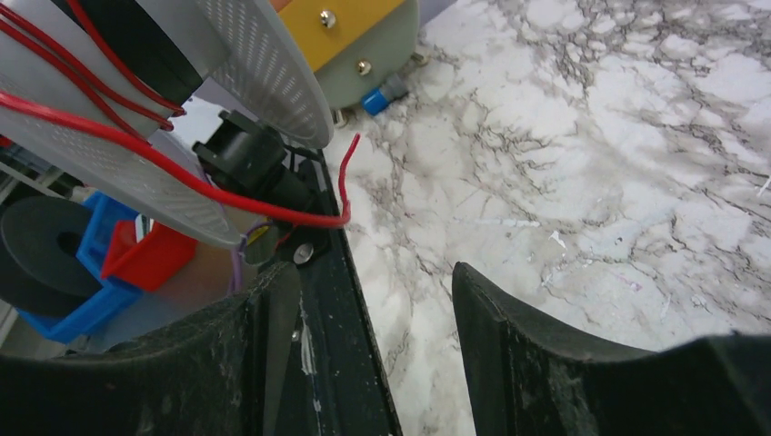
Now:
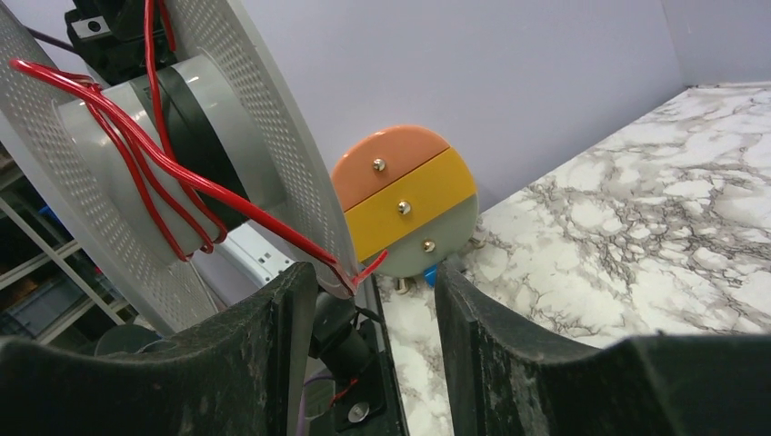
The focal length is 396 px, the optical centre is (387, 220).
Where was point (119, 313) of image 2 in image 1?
[52, 187]
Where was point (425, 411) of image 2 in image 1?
[370, 244]
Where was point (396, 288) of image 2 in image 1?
[334, 121]
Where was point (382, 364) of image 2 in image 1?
[324, 205]
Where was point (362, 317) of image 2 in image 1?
[299, 158]
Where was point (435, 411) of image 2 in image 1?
[380, 242]
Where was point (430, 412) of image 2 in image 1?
[375, 245]
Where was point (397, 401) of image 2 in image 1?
[342, 239]
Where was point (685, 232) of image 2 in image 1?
[656, 18]
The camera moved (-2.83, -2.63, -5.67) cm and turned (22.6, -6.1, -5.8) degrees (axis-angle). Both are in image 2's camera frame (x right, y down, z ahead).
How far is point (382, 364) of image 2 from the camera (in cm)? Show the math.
In image 1: (324, 205)
Lens distortion: small
Without the rotation = (324, 205) rotated by (-22.6, 6.1, 5.8) degrees = (358, 362)
Shift in x = 358 - 382 = -24 px
Pixels from centre = 358 - 387 = -29 px
Depth = (focal length * move right - pixels from centre * move ahead) / shift = (396 * (-2.83) - (-29) * (-5.67)) / (-24) = (-1120.68 - 164.43) / (-24) = -1285.11 / (-24) = 53.5 cm
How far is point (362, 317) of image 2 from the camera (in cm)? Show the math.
In image 1: (299, 158)
Lens distortion: small
Without the rotation = (299, 158) rotated by (-22.6, 6.1, 5.8) degrees = (341, 310)
Shift in x = 341 - 362 = -21 px
Pixels from centre = 341 - 387 = -46 px
Depth = (focal length * move right - pixels from centre * move ahead) / shift = (396 * (-2.83) - (-46) * (-5.67)) / (-21) = (-1120.68 - 260.82) / (-21) = -1381.5 / (-21) = 65.8 cm
